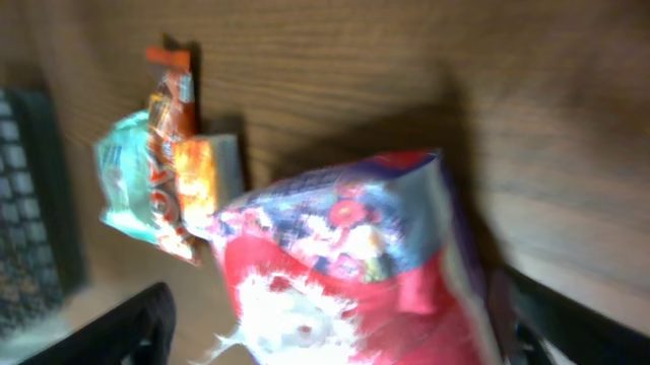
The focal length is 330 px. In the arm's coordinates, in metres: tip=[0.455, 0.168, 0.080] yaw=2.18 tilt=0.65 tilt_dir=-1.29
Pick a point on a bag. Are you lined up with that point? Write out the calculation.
Bag: at (354, 265)
Going straight down, the gripper lands at: (371, 262)
Offset right in the picture ≈ -0.006 m
Offset up in the picture ≈ -0.003 m
Picture right, in the arm's axes = (cos(yaw), sin(yaw)) = (cos(2.18), sin(2.18)) = (-0.572, 0.820)
Picture up, in the arm's axes = (-sin(yaw), cos(yaw)) = (-0.820, -0.572)
Move = offset right * picture right + offset up * picture up = -0.006 * (-0.572, 0.820) + (-0.003) * (-0.820, -0.572) = (0.006, -0.003) m
Goal = tip + move = (0.455, 0.168) + (0.006, -0.003) = (0.461, 0.165) m
Length of the move = sqrt(0.006^2 + (-0.003)^2) = 0.007 m
Lined up (within 0.02 m)? 0.007 < 0.02, so yes
